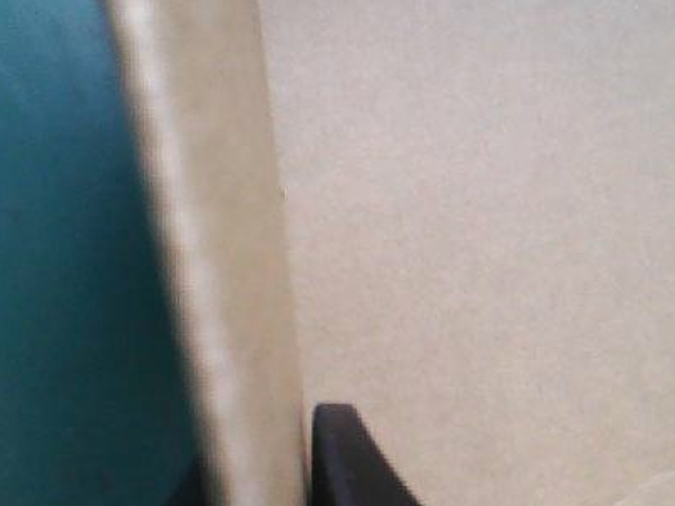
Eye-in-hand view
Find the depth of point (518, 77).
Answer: roughly 17.4 centimeters
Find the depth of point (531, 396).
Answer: roughly 18.6 centimeters
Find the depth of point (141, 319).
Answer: roughly 17.4 centimeters
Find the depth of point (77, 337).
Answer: roughly 17.2 centimeters
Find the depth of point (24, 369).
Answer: roughly 17.1 centimeters
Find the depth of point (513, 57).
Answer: roughly 17.3 centimeters
